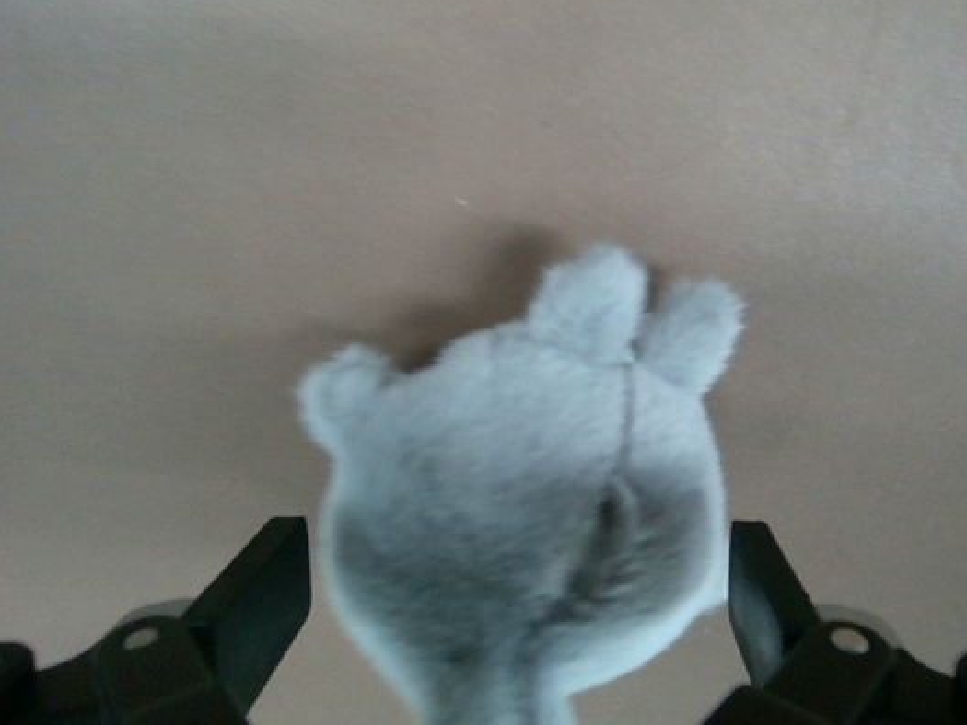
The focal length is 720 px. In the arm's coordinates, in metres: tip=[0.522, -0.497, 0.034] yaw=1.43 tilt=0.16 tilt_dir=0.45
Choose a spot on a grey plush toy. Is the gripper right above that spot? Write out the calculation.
Grey plush toy: pixel (522, 488)
Where the gripper would land: (519, 560)
Error right in the image ≈ 0.000 m
Error up in the image ≈ 0.027 m
Image right, in the arm's axes = (cos(yaw), sin(yaw)) = (cos(1.43), sin(1.43)) = (0.140, 0.990)
Image up, in the arm's axes = (-sin(yaw), cos(yaw)) = (-0.990, 0.140)
Move = error right × image right + error up × image up = 0.000 × (0.140, 0.990) + 0.027 × (-0.990, 0.140) = (-0.027, 0.004) m
Target = tip + move = (0.522, -0.497) + (-0.027, 0.004) = (0.495, -0.493) m
Length of the move = √((-0.027)² + 0.004²) = 0.027 m
Lined up (within 0.02 m)? 0.027 ≥ 0.02, so no
